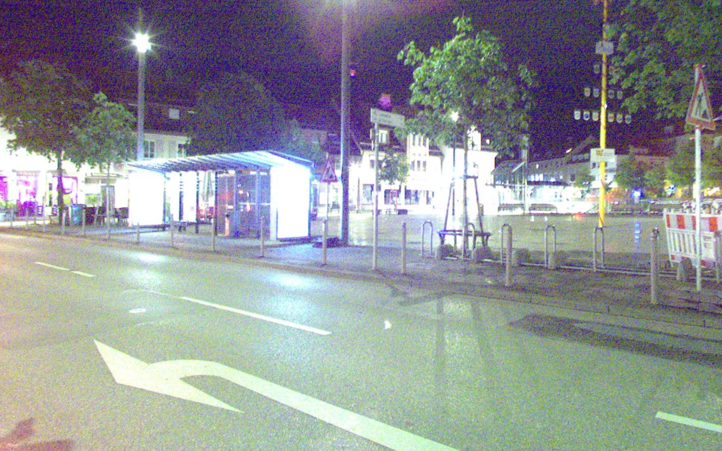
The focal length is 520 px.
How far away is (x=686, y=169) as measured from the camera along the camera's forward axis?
6976 centimetres

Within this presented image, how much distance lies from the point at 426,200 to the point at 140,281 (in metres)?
55.7

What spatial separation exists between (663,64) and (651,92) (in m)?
0.48

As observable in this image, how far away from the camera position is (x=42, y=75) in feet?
84.3

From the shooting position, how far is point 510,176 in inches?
1823

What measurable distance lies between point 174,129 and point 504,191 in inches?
1137

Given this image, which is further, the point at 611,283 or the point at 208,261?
the point at 208,261

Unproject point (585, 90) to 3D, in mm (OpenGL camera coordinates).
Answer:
(9923, 5789, -22619)

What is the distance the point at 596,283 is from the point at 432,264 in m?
3.26

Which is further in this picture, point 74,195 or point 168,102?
point 168,102

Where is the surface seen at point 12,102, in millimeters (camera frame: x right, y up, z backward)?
(-17057, 5881, -24628)

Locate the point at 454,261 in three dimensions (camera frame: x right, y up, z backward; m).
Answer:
(2.00, -0.73, -11.17)

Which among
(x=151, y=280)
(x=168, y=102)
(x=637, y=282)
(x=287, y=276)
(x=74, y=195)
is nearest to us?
(x=637, y=282)

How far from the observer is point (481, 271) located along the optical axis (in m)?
9.70

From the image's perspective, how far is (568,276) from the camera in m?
8.96

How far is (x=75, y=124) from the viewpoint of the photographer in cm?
2720

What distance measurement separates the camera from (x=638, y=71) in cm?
891

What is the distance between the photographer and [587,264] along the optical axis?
9795 mm

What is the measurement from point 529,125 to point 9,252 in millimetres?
13532

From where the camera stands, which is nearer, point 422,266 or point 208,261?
point 422,266

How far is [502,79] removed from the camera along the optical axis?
1079cm

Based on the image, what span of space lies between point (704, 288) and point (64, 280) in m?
10.3

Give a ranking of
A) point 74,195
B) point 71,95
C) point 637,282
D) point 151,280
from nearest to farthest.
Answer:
point 637,282
point 151,280
point 71,95
point 74,195
